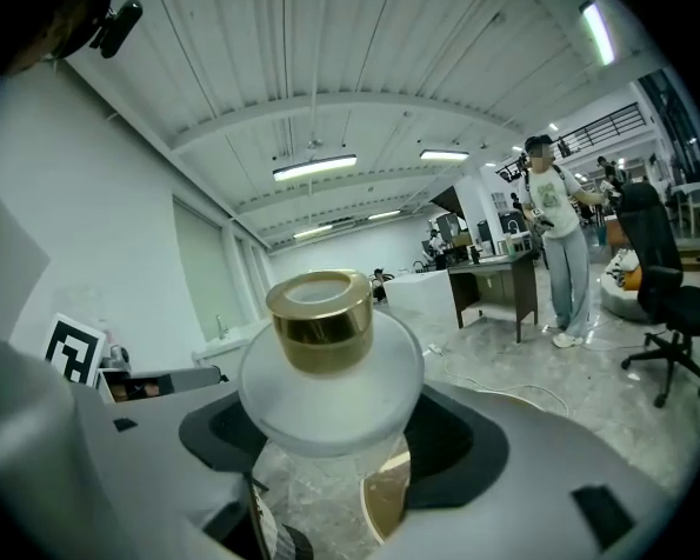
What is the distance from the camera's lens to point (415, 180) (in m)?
4.386

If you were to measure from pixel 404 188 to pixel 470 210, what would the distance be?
2.023m

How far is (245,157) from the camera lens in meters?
1.849

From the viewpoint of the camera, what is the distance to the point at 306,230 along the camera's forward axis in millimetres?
4926

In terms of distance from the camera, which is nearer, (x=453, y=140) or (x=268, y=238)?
(x=453, y=140)

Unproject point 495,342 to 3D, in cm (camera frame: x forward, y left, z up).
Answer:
(138.6, -140.3, -58.3)

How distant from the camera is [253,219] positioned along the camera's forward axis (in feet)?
12.018

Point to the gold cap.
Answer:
[320,322]

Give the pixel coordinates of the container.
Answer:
(327, 377)

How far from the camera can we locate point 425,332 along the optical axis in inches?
86.70

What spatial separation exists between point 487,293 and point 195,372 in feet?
8.306

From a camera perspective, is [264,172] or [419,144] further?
[419,144]

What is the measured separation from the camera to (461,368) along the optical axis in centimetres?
126.1

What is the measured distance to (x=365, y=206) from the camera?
16.728 ft

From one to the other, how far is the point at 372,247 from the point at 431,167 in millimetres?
2797

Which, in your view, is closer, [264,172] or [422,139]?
[264,172]

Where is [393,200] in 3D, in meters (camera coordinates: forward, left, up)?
(5.308, -1.377, 2.496)

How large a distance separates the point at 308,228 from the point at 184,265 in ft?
12.257

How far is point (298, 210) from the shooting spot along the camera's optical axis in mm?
4138
